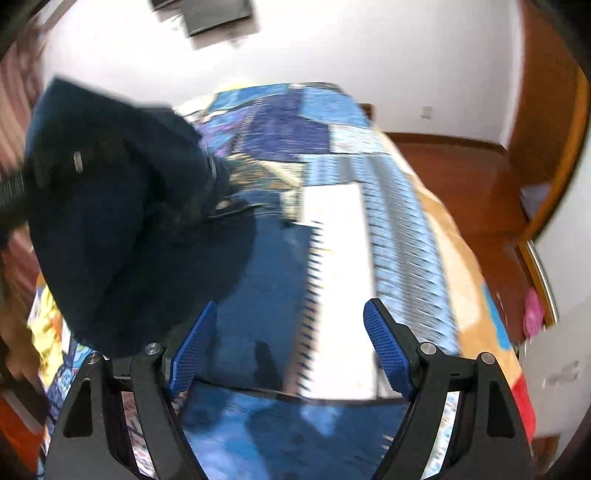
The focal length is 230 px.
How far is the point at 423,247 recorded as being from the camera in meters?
0.24

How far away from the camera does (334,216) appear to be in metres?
0.30

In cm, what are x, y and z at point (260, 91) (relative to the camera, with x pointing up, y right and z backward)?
(50.5, -9.0, -62.5)

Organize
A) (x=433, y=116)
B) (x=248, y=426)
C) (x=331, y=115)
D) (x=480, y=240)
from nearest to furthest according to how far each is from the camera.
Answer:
(x=248, y=426) → (x=331, y=115) → (x=480, y=240) → (x=433, y=116)

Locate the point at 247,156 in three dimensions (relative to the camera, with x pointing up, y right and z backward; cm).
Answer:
(18.3, -8.3, -44.2)

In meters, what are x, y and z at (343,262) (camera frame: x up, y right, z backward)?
(-0.020, 0.062, -0.249)

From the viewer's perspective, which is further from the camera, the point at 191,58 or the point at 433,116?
the point at 433,116

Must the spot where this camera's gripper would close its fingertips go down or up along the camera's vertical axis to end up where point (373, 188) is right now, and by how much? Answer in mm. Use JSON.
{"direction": "up", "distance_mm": 121}

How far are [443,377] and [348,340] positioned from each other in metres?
0.15

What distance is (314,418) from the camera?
0.473ft

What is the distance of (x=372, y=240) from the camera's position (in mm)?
260

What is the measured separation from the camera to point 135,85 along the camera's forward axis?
3.362 feet

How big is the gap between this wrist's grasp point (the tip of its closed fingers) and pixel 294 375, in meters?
0.09

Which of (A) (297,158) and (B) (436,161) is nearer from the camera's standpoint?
(A) (297,158)

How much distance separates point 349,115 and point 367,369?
2.073 ft

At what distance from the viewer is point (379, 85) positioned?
3.597ft

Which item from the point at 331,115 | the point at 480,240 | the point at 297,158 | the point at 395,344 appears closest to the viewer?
the point at 395,344

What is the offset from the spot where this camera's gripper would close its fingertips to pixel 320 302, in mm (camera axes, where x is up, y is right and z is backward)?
(-22, 32, -93)

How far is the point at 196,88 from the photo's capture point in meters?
1.13

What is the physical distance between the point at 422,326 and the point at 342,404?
0.10 m

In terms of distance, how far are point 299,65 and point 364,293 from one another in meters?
1.38

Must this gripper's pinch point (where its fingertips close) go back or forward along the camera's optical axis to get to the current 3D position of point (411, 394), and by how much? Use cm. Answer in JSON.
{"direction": "back", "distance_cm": 7.4}

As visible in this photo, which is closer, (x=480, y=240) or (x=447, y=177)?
(x=480, y=240)

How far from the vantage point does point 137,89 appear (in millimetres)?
1051

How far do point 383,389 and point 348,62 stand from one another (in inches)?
59.16

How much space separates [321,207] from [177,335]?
0.885ft

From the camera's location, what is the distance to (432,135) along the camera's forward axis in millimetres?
1304
